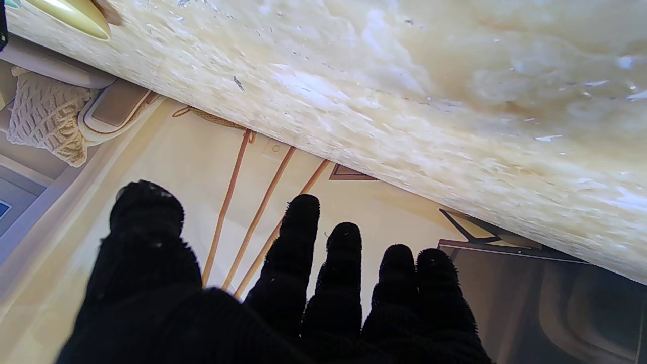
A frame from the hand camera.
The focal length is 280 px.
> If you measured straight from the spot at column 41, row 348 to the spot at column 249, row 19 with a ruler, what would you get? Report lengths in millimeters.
Just about 629 mm.
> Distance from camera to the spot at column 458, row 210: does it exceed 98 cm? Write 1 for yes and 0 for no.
0
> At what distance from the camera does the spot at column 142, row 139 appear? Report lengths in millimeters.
About 573 mm.
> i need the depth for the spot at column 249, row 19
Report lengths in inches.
About 6.5 in from the camera.
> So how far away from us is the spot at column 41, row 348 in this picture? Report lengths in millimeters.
The camera is 449 mm from the spot at column 41, row 348.
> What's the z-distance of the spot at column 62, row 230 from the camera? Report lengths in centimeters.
Approximately 51.0 cm.
